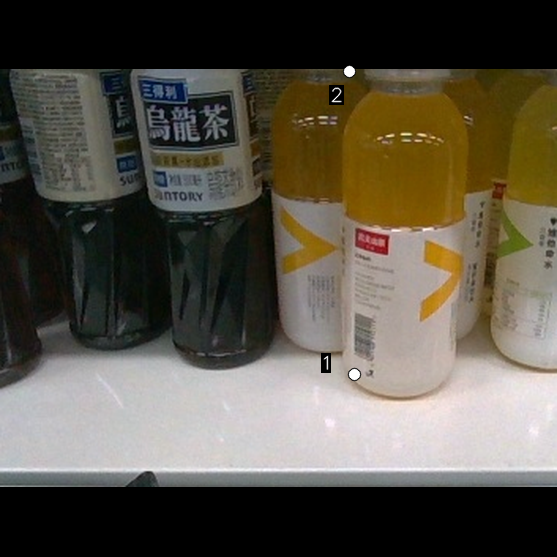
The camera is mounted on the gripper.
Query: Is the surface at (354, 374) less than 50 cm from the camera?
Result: Yep
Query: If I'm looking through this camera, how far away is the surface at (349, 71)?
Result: Approximately 33.8 cm
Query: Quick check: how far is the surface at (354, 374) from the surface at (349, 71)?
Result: Approximately 16.1 cm
